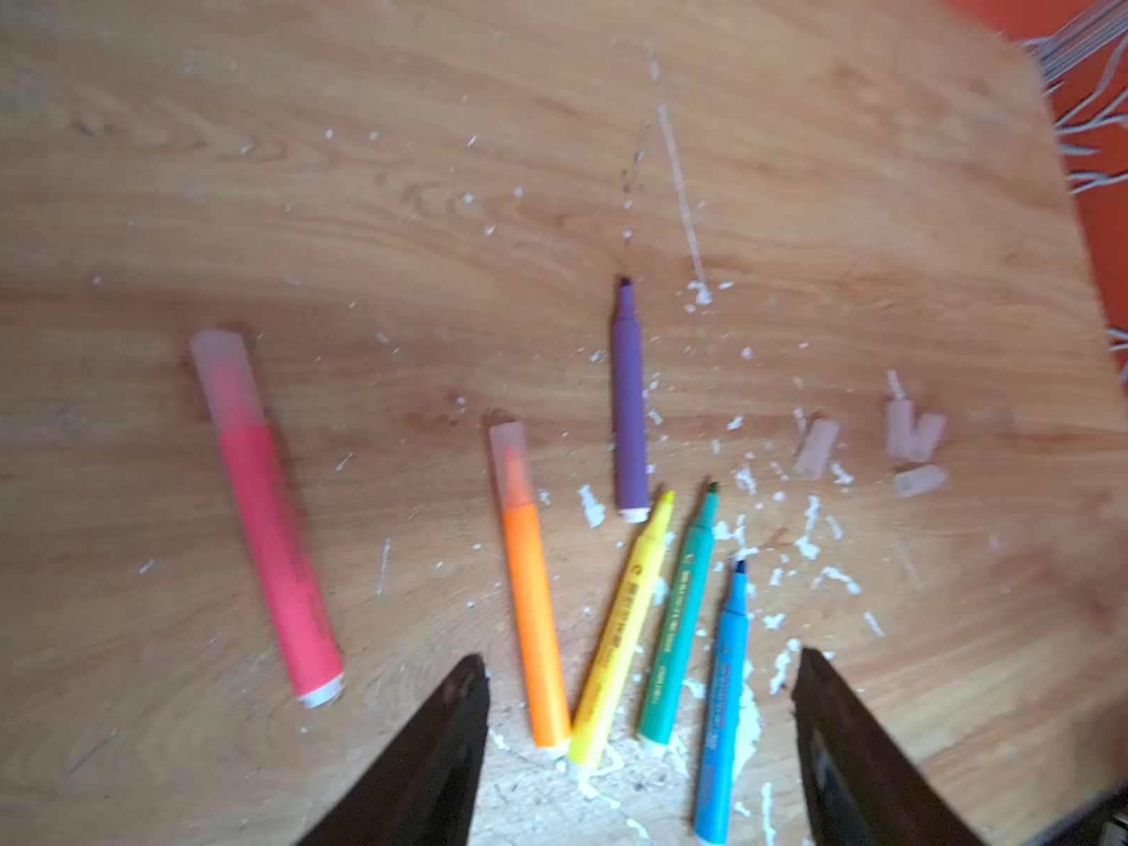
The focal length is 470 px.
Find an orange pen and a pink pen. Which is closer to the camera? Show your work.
Orange pen: pixel (528, 585), depth ≈ 20.7 cm
Pink pen: pixel (268, 512), depth ≈ 17.2 cm
Depths: 17.2 < 20.7
Answer: pink pen
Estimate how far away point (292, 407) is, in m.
0.191
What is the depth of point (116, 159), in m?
0.183
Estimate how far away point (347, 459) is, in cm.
19.6
